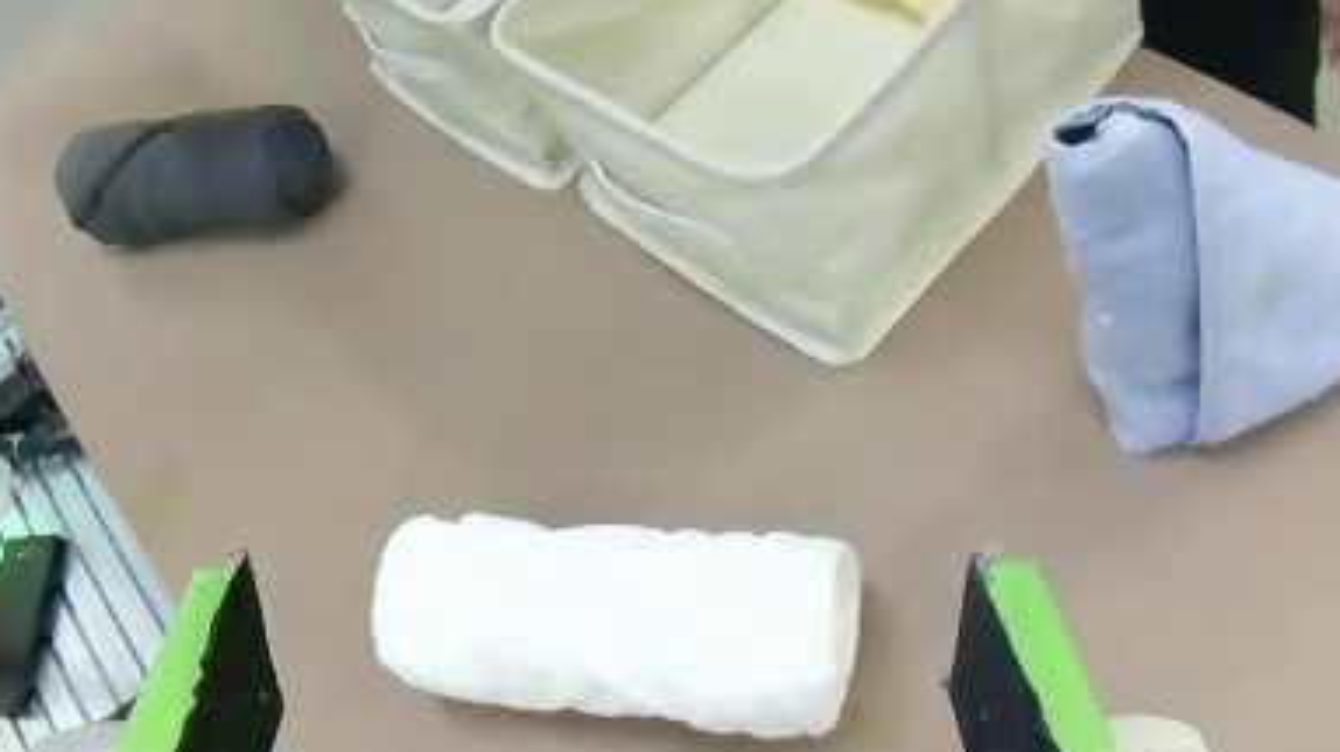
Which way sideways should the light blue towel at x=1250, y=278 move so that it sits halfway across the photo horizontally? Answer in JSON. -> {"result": "left"}
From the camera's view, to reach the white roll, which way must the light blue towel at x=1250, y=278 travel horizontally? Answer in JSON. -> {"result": "left"}
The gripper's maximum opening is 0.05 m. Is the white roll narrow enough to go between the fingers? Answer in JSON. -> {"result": false}
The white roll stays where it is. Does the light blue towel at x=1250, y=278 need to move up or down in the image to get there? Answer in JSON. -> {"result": "down"}
